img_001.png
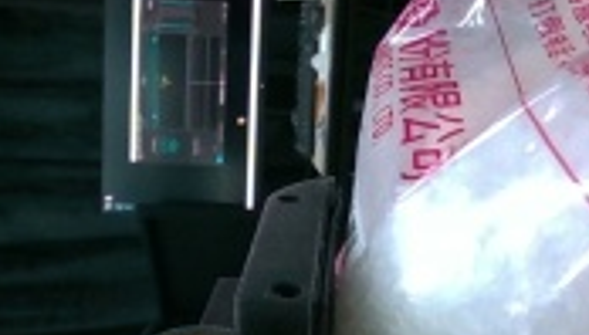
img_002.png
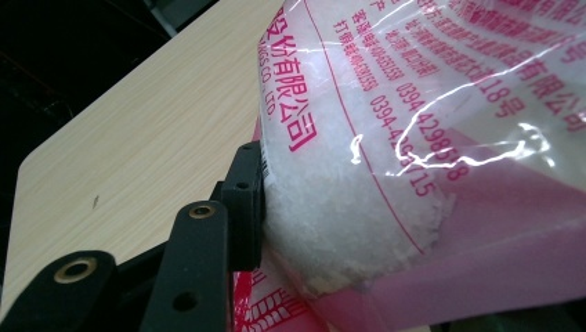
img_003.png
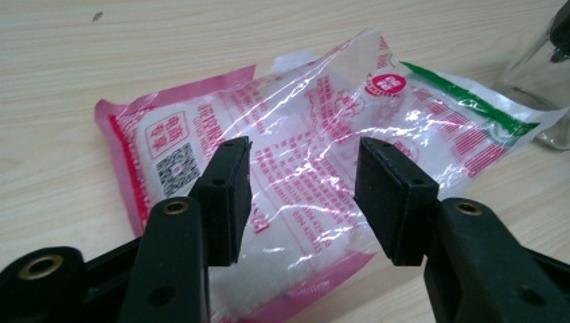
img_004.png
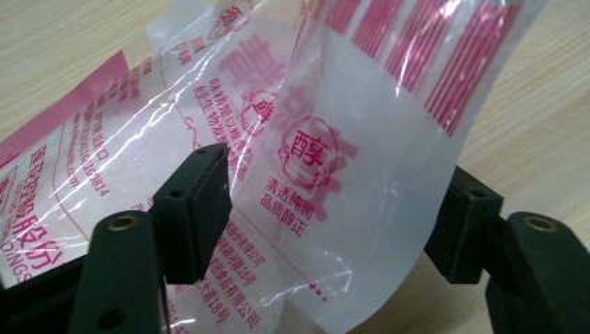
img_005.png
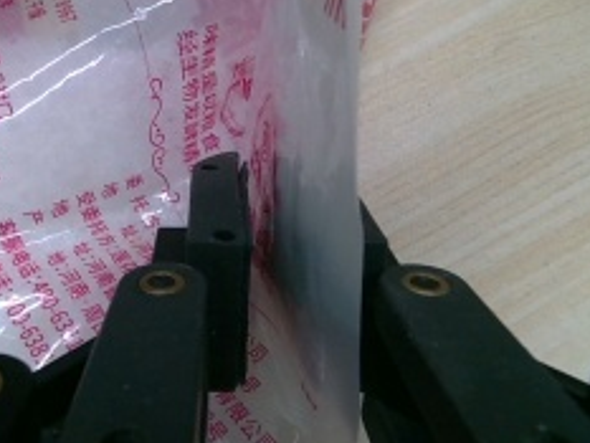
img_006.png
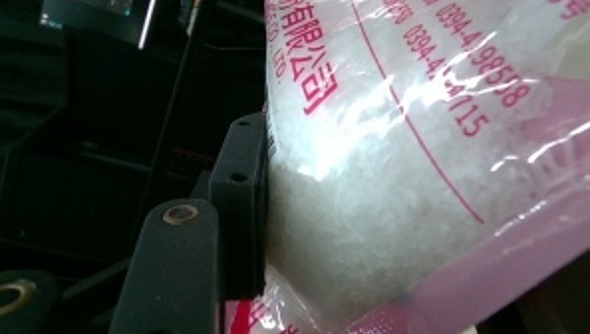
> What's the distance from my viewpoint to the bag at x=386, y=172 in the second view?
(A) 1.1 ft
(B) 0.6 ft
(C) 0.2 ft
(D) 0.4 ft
(C)
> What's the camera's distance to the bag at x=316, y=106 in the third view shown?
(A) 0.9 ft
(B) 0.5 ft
(B)
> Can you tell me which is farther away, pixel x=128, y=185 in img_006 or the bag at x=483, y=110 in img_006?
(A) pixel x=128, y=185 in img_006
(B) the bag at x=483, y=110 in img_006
(A)
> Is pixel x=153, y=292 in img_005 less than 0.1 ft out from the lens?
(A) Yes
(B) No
(B)
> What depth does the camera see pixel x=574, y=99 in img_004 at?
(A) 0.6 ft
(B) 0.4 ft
(B)
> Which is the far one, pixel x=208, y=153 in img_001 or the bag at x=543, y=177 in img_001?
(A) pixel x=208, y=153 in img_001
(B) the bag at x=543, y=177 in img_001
(A)
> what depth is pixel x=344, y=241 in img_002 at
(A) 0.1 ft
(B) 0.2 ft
(B)
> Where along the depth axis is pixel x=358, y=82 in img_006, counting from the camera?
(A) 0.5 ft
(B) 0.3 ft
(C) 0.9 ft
(B)
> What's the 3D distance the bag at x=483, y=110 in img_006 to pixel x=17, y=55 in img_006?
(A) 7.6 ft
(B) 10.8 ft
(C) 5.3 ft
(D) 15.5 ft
(A)
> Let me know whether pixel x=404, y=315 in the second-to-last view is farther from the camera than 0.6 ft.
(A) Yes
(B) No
(B)
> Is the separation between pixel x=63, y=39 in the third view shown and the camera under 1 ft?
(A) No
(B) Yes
(B)
